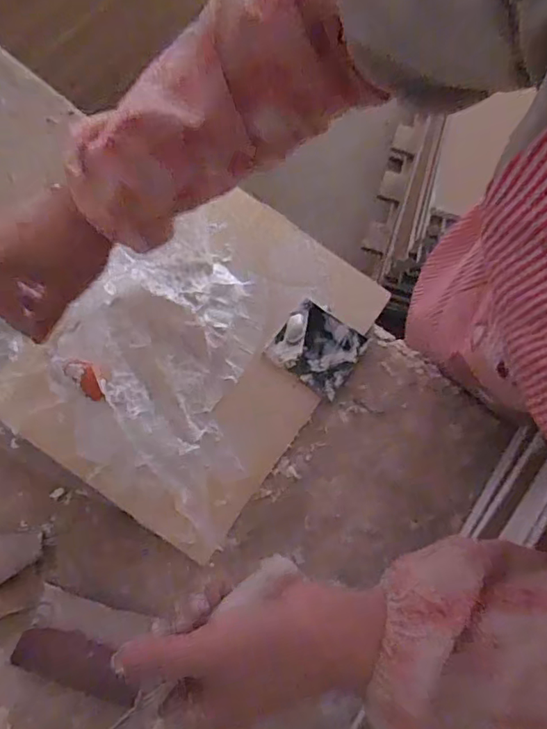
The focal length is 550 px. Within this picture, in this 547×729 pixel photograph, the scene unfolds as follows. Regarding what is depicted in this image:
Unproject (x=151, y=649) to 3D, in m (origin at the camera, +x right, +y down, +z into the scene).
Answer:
(-0.068, 0.161, 0.307)

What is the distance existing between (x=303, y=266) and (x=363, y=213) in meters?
0.833

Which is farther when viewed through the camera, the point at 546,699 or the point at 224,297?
the point at 224,297

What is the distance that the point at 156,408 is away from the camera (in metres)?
0.523

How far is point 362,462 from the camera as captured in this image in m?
0.543

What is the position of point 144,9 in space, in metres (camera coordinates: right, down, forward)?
(-0.251, -0.691, 1.086)

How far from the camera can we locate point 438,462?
542mm

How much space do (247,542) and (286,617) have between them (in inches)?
8.34

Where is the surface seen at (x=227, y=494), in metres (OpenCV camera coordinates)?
(-0.045, 0.128, 0.535)

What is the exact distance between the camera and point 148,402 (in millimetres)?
518

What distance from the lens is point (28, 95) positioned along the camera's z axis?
72.6 centimetres

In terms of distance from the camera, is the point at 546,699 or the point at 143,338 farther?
the point at 143,338

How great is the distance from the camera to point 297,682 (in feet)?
0.976

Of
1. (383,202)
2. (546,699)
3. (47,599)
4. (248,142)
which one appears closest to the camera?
(546,699)

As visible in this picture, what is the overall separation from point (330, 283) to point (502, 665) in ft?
1.304

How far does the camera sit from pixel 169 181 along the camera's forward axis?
0.383 metres

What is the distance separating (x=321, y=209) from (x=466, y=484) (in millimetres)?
950

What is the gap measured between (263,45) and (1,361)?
14.45 inches

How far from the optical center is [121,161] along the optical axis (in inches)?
14.61

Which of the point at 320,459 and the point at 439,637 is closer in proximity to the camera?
the point at 439,637

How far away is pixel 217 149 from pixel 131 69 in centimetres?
92.1

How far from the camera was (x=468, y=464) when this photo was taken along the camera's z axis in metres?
0.542

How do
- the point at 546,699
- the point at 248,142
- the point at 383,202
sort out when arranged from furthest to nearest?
1. the point at 383,202
2. the point at 248,142
3. the point at 546,699
